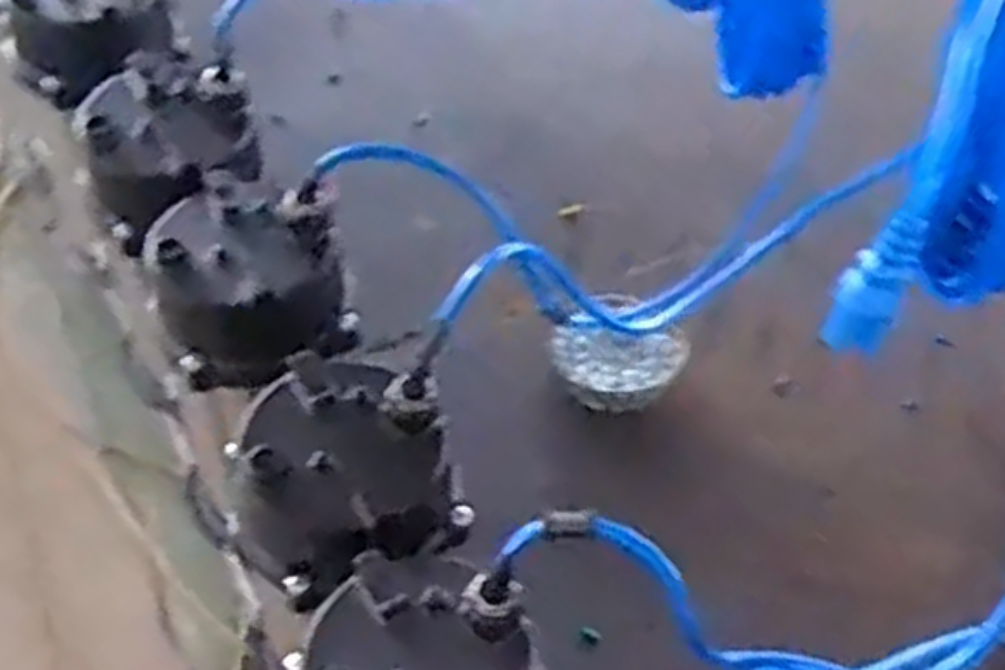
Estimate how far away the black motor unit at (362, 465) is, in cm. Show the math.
Edges: (313, 357), (313, 609)
Physical span: about 13.7 cm
Span in pixels = 609 - 357 = 252 px
Focal length: about 1260 px
Distance = focal length * physical span / span in pixels = 1260 * 13.7 / 252 = 68.5 cm
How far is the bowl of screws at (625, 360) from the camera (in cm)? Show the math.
Edges: (548, 354), (689, 354)
Physical span: about 11.8 cm
Span in pixels = 689 - 548 = 141 px
Distance = focal length * physical span / span in pixels = 1260 * 11.8 / 141 = 105.4 cm
